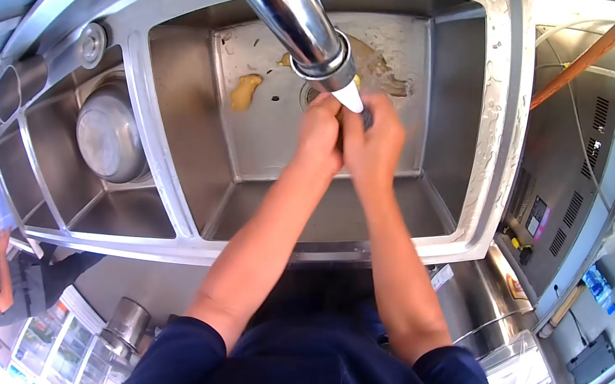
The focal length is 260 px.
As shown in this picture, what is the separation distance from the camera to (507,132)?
317 mm

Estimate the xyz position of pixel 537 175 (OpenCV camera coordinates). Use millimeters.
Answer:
(1258, -102, 1012)

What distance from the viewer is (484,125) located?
12.65 inches

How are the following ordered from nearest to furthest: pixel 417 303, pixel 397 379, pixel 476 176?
pixel 397 379
pixel 417 303
pixel 476 176

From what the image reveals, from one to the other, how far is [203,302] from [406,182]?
54.5 cm

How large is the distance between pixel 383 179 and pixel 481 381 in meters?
0.284

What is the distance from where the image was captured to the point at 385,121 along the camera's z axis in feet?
0.994

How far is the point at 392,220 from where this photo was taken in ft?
1.055

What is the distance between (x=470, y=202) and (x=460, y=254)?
0.371 feet

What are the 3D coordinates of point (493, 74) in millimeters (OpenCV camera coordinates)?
(269, -176, 279)

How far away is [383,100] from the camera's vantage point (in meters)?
0.316

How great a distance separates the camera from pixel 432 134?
0.549m

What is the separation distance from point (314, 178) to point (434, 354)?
0.271 metres

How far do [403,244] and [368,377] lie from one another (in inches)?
7.03

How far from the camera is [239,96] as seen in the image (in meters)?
0.562

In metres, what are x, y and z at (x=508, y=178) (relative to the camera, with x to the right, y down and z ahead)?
(0.345, -0.025, 0.350)

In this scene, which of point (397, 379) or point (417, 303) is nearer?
point (397, 379)

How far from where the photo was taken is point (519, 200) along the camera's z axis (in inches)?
36.36

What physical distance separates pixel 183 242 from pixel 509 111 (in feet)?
2.171

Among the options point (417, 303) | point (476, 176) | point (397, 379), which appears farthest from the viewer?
point (476, 176)

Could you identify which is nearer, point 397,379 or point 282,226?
point 397,379

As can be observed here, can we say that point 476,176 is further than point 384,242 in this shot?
Yes

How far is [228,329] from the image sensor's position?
280 millimetres
